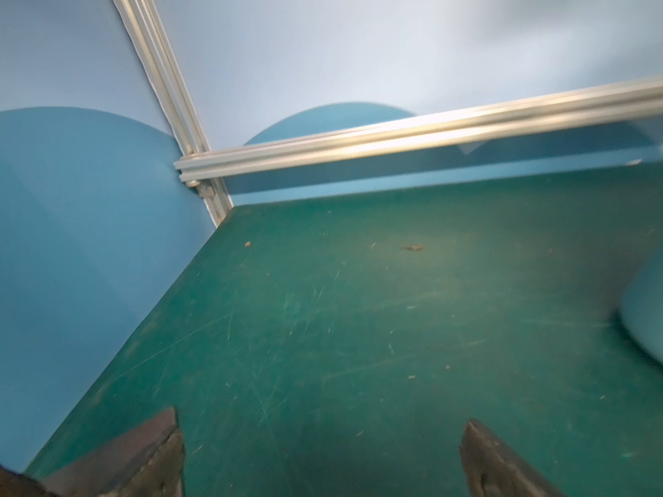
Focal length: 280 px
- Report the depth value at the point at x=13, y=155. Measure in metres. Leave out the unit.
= 0.255
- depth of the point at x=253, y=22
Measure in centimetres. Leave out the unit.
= 37.4
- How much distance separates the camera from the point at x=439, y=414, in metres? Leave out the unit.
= 0.175
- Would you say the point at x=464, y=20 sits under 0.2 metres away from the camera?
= No
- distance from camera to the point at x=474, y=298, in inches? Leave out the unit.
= 9.5
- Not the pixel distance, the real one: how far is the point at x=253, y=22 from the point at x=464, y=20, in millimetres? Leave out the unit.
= 257
